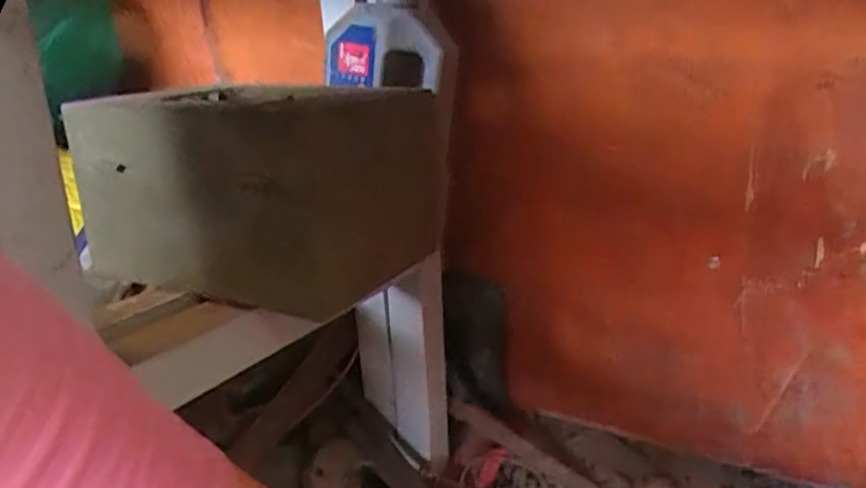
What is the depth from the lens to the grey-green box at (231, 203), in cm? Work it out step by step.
Edges: (77, 191), (447, 191)
Real span across the view ≈ 26.6 cm
Span in the image = 447 − 77 = 370 px
Focal length ≈ 680 px
Depth = focal length × real span ÷ span in the image = 680 × 26.6 ÷ 370 = 48.9 cm
